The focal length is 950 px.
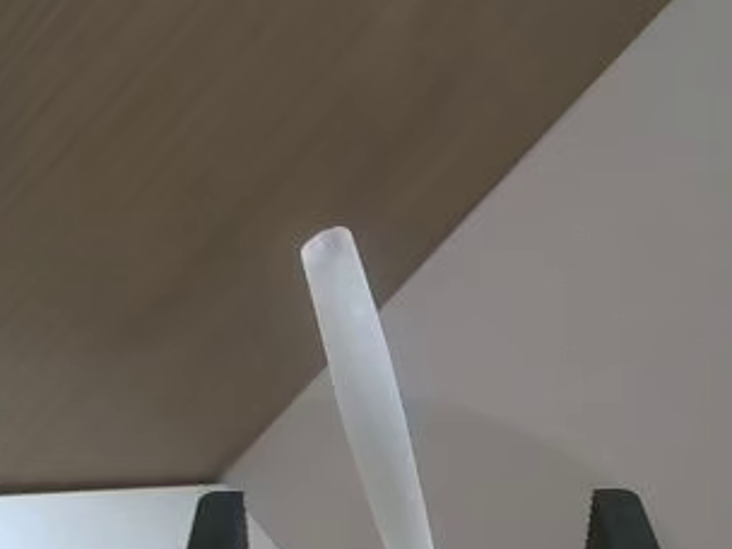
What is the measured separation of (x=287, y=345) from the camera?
70.5 centimetres

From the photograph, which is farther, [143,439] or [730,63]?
[730,63]

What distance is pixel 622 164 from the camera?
0.727 metres

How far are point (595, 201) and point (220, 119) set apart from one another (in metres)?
0.372

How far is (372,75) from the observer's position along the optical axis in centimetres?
51.7

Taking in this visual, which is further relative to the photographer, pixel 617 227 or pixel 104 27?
pixel 617 227

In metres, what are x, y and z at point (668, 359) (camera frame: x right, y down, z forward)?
(0.222, 0.063, 0.689)

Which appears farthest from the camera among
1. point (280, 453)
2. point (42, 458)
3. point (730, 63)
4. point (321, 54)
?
point (280, 453)

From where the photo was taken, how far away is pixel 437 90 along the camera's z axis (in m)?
0.579

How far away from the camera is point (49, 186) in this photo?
15.74 inches

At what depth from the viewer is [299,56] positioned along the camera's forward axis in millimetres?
459

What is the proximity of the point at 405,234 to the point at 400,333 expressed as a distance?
4.00 inches

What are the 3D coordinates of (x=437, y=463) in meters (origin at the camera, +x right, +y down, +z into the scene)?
(0.057, 0.152, 0.752)

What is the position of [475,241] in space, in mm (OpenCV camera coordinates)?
(88, -25, 766)

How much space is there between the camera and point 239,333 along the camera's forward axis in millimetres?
633

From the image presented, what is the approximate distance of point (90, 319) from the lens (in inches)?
19.36

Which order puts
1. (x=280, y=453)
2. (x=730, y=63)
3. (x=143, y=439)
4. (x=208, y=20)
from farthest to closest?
(x=280, y=453)
(x=730, y=63)
(x=143, y=439)
(x=208, y=20)

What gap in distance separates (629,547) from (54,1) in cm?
27.1

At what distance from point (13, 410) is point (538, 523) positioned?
1.305 ft

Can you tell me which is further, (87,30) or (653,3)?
(653,3)

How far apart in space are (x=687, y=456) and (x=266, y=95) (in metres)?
0.411

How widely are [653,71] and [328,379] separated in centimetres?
35.5

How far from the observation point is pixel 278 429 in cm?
80.4
